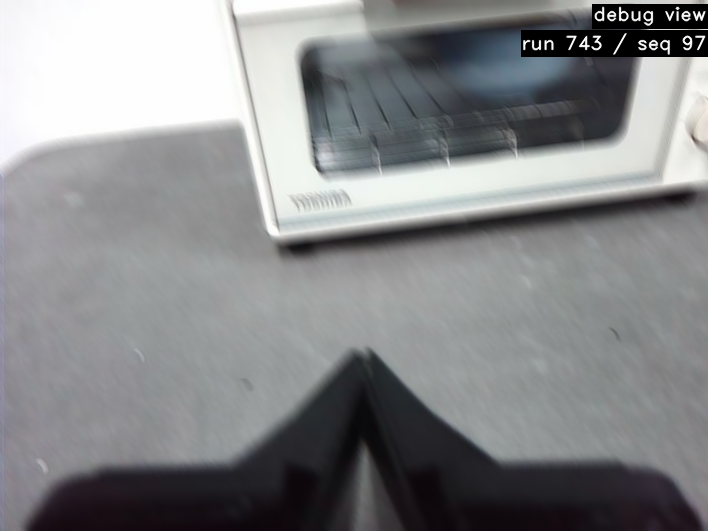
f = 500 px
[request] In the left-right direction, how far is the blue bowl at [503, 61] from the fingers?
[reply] right: 90 mm
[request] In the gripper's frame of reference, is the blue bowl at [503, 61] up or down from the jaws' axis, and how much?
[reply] up: 81 mm
